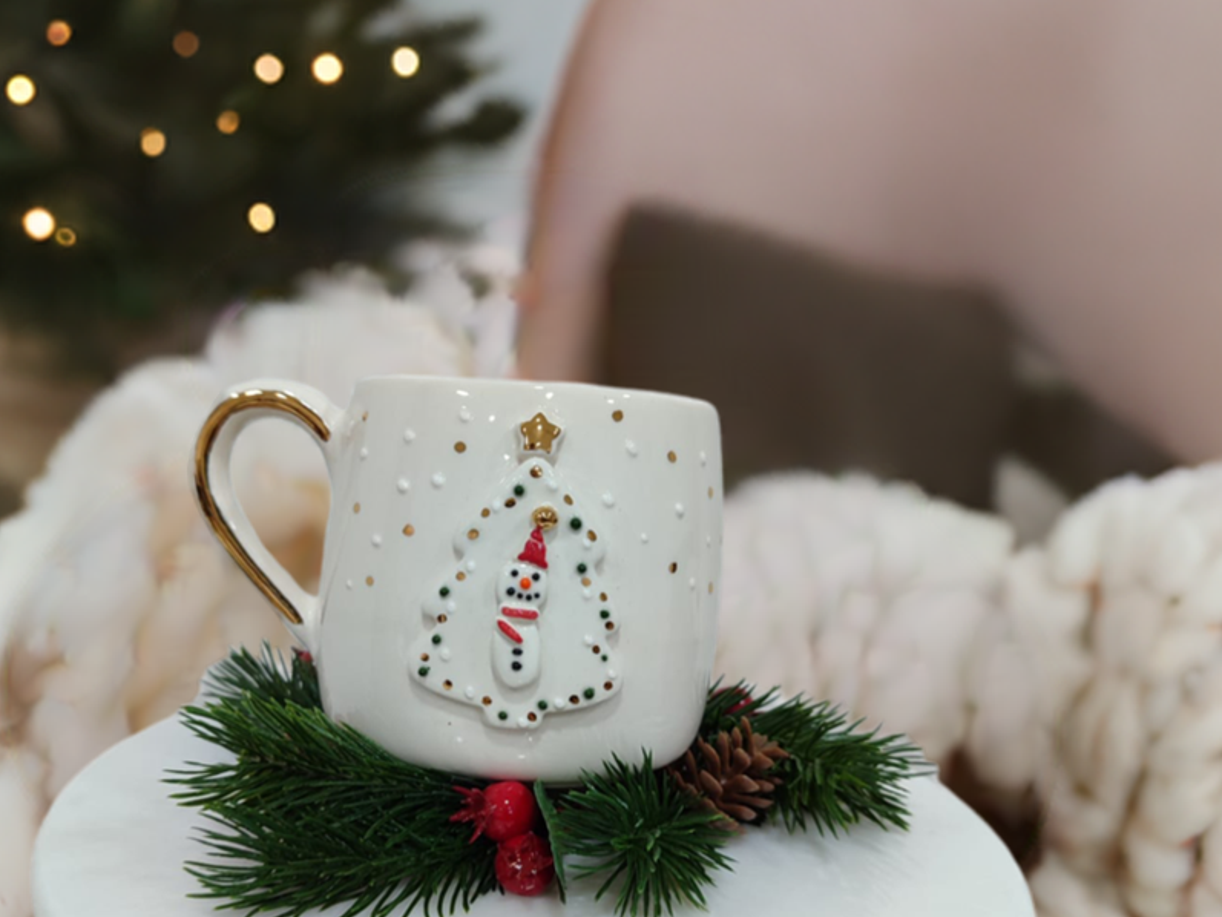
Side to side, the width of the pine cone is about 0.025 meters.
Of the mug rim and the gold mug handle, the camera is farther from the gold mug handle.
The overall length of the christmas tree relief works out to 0.067 meters.
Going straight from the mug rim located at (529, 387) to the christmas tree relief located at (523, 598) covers 0.045 meters.
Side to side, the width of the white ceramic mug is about 0.119 meters.
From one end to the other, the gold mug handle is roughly 0.069 meters.
